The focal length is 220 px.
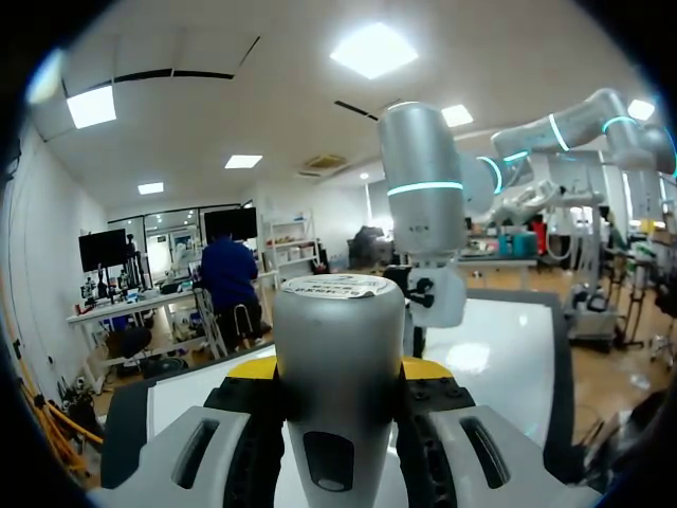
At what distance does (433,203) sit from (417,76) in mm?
2496

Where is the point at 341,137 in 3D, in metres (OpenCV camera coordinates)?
(-0.048, -2.034, 3.246)

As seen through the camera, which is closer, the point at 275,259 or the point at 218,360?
the point at 218,360

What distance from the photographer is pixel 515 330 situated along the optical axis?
39.5cm

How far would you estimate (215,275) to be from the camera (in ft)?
4.952

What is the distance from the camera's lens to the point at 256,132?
262.5 centimetres

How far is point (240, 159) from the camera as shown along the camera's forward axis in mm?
3306

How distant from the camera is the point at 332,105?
2271 millimetres

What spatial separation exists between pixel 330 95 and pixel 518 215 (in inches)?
89.24

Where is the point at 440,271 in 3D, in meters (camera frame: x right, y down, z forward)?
(0.113, 0.011, 0.245)

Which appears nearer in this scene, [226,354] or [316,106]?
[226,354]

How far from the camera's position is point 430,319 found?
0.247 meters

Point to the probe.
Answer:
[336, 319]

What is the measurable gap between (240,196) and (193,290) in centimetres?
448.2

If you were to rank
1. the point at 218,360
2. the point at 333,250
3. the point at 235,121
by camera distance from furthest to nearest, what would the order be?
the point at 333,250
the point at 235,121
the point at 218,360

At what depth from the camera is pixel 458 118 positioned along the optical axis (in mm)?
2518

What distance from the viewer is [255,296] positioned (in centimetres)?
169.0

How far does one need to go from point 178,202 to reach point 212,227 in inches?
155.51
